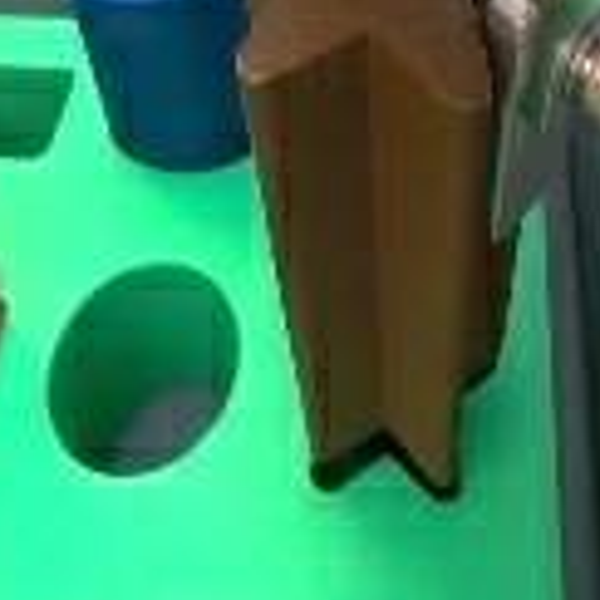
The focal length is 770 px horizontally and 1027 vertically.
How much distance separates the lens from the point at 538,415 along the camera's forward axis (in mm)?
199

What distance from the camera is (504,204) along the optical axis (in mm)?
125

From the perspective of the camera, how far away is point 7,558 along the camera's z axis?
19.8 centimetres

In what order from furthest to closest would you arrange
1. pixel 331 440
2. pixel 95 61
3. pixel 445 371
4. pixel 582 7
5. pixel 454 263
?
1. pixel 95 61
2. pixel 331 440
3. pixel 445 371
4. pixel 454 263
5. pixel 582 7

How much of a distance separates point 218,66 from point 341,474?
9.8 cm

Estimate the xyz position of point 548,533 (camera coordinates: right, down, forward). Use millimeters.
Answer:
(61, 43, 184)

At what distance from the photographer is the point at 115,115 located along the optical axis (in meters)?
0.247

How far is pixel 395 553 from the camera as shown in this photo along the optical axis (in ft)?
0.612

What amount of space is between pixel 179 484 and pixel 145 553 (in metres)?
0.015

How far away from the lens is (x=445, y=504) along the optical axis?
191 millimetres

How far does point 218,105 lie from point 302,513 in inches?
3.90

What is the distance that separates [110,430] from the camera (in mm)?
259

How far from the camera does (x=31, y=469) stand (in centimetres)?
20.9

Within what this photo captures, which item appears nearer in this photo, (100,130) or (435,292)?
(435,292)

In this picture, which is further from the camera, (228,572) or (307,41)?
(228,572)

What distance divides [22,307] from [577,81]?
17.7 centimetres

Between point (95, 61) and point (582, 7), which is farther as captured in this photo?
point (95, 61)

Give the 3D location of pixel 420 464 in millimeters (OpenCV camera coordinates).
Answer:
(29, 30, 185)

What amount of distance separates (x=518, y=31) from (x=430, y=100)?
1.5cm

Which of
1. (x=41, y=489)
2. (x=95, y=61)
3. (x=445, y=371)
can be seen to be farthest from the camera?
(x=95, y=61)

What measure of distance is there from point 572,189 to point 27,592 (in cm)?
21.7

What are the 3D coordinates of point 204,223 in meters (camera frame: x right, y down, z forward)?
(-0.029, -0.018, 0.241)

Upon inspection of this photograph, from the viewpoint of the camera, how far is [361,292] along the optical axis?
0.499 ft
